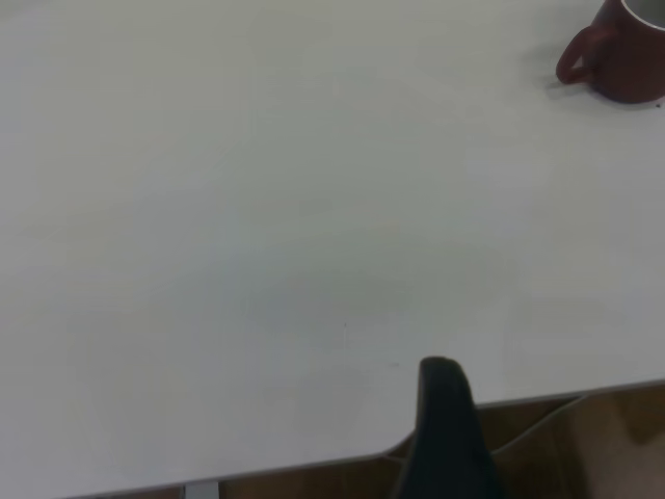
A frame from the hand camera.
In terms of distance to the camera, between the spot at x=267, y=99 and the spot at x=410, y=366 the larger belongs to the spot at x=267, y=99.
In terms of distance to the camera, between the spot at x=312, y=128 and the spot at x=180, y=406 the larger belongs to the spot at x=312, y=128.
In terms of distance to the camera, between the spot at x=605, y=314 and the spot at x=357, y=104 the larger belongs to the spot at x=357, y=104.
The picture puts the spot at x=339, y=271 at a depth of 51.0 cm.
